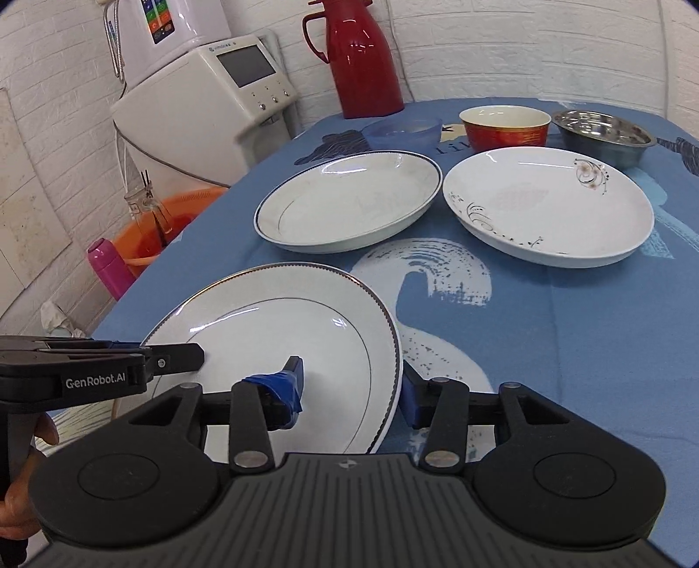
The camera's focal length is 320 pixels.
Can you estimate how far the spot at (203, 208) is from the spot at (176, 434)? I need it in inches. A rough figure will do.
Approximately 32 in
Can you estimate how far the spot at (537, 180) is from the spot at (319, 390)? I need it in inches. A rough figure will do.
Approximately 11 in
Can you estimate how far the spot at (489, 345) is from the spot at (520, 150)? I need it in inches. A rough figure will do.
Approximately 9 in
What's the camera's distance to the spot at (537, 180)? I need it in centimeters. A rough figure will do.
Approximately 26 cm
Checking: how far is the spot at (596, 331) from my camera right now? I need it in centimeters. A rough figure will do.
Approximately 15 cm
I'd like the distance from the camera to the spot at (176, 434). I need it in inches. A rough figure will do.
Approximately 2 in
